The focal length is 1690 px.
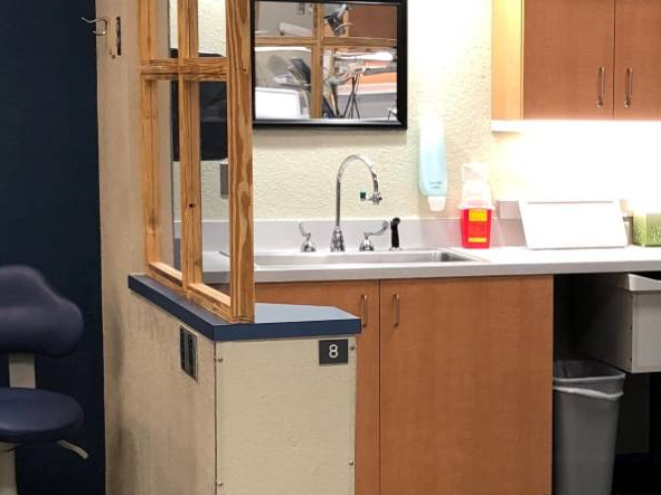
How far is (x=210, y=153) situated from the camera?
4185mm

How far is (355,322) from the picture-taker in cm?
395

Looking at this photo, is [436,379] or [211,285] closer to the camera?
[211,285]

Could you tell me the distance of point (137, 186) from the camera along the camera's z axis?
4.94 meters

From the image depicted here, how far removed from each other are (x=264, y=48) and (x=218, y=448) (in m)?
2.05

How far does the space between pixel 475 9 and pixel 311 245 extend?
98 centimetres

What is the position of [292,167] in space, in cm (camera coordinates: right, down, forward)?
(-12, -27, 574)

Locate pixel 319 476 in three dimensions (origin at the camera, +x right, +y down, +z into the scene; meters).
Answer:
(-0.02, 0.53, 4.00)

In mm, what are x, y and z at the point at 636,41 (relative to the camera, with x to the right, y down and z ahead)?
(1018, -693, 5614)

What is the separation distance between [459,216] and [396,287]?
725 mm

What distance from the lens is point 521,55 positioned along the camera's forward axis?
219 inches

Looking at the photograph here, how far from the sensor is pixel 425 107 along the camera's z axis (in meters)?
5.81

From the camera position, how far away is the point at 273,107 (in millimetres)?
5695

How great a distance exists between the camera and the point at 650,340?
532 cm

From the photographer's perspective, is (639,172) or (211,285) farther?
(639,172)

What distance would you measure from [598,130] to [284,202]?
1.12 meters

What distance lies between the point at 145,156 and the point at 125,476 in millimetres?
1013

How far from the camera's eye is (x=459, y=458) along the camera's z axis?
5.30 m

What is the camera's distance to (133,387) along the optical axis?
5.04 m

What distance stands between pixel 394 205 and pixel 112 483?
4.25 ft
